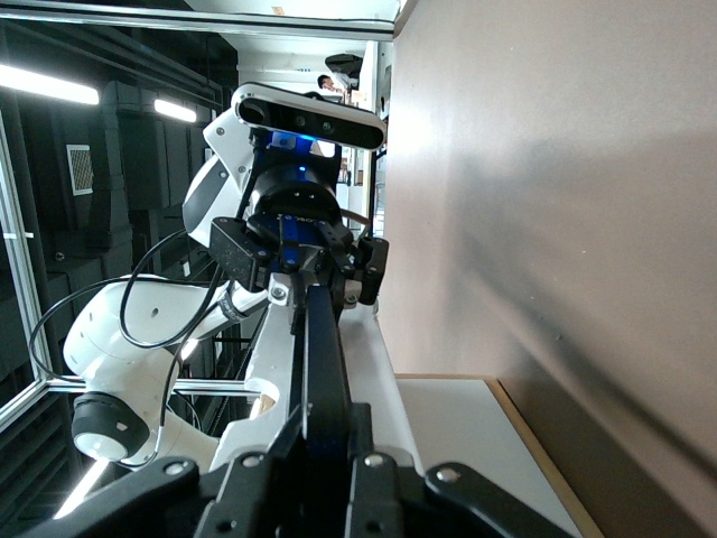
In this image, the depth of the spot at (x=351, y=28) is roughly 119.5 centimetres.
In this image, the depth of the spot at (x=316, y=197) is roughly 29.2 centimetres.
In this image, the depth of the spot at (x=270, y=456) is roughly 11.8 centimetres.
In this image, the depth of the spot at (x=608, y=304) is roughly 23.9 centimetres.
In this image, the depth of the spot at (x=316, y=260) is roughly 27.5 centimetres.
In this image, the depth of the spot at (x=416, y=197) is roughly 83.6 centimetres.
